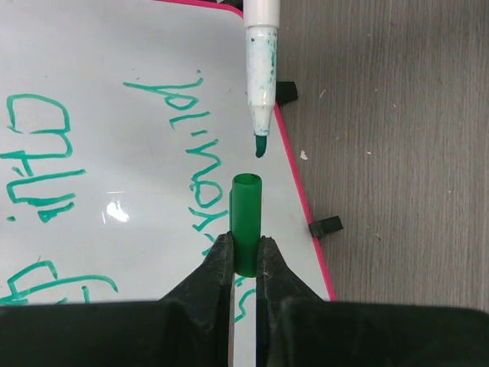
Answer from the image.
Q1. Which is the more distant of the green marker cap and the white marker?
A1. The green marker cap

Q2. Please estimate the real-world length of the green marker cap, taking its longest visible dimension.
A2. 41 millimetres

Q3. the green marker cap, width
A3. 11 millimetres

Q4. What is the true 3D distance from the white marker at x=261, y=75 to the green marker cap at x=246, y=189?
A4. 42 millimetres

